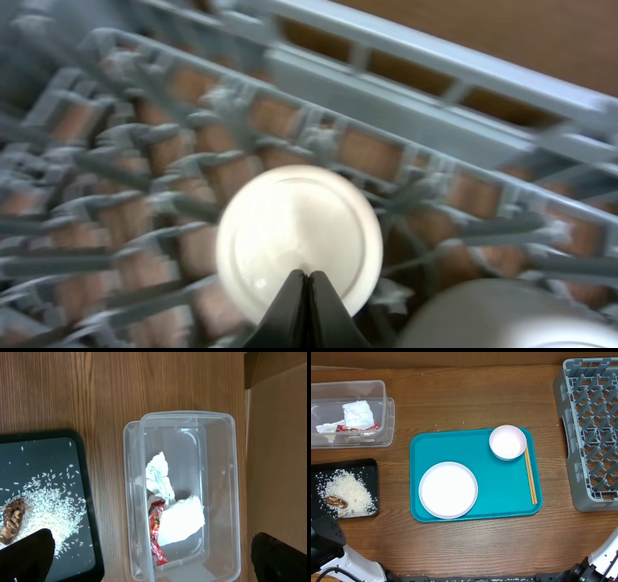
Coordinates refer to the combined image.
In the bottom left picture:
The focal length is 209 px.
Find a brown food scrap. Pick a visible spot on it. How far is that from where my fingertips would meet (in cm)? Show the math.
Where the fingertips would meet: pixel (152, 541), depth ≈ 9.5 cm
Brown food scrap: pixel (11, 519), depth ≈ 31.6 cm
Ahead = object depth - fingertip depth = 31.6 - 9.5 = 22.1 cm
Right of the fingertips ≈ -21.9 cm
Down from the fingertips ≈ 4.6 cm
Total distance = sqrt(ahead^2 + right^2 + down^2) = sqrt(22.1^2 + (-21.9)^2 + 4.6^2) = 31.5 cm
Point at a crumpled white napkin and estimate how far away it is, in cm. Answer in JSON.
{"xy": [182, 519], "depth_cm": 41.7}
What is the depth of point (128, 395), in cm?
40.8
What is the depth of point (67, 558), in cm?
36.9
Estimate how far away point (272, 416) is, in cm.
51.7
